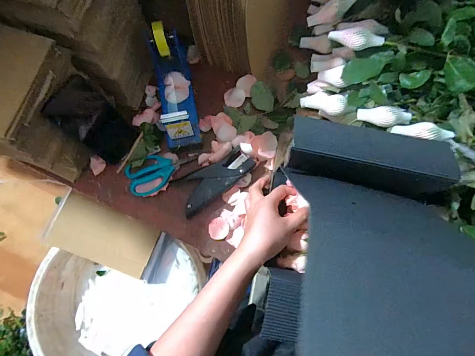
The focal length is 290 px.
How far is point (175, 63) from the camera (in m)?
0.47
